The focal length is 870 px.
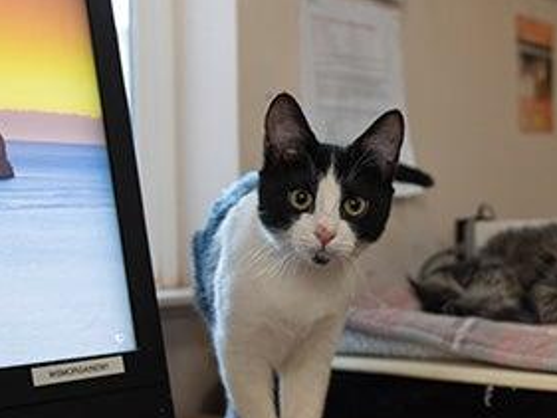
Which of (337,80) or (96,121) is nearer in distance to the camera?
(96,121)

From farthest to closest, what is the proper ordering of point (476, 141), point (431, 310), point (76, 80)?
1. point (476, 141)
2. point (431, 310)
3. point (76, 80)

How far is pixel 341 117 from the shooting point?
1411 mm

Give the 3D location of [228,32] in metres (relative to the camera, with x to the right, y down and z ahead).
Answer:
(-0.07, -0.25, 1.29)

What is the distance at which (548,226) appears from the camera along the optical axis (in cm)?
138

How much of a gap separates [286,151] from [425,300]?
60cm

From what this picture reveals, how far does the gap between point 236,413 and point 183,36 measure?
0.73 meters

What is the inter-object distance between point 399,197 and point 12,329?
0.91 m

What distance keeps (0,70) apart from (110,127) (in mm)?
90

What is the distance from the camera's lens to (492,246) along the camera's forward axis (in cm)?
138

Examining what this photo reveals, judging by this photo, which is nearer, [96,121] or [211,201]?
[96,121]

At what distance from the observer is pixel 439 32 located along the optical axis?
1594mm

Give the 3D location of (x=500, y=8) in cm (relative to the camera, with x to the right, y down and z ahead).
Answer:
(45, -40, 174)

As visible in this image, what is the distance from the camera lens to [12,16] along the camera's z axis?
73cm

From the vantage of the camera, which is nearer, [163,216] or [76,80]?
[76,80]

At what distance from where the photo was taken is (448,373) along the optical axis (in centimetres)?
103

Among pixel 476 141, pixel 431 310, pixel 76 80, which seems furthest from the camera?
pixel 476 141

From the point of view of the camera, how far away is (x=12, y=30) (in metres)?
0.73

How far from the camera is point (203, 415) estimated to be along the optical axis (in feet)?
4.10

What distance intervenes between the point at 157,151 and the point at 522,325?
62cm

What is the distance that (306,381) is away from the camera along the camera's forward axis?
2.66 feet

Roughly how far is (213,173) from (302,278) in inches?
21.8

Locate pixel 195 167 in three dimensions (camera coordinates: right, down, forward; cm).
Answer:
(-12, -6, 134)
